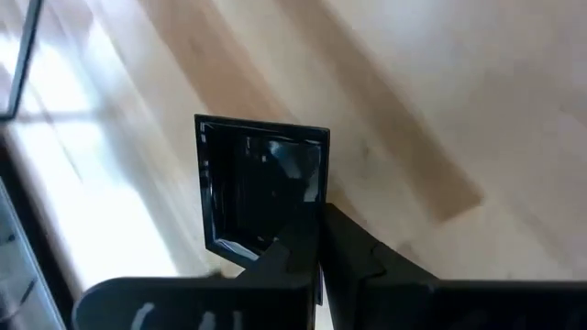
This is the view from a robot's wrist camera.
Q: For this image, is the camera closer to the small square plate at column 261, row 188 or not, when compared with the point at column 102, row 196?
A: Yes
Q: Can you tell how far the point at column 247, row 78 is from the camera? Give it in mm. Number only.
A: 152
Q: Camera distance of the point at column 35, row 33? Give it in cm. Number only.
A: 28.0
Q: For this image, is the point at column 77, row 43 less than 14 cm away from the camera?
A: No
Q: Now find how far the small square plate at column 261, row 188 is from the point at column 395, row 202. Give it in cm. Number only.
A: 5.5
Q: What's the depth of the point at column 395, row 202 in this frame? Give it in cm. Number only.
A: 12.1
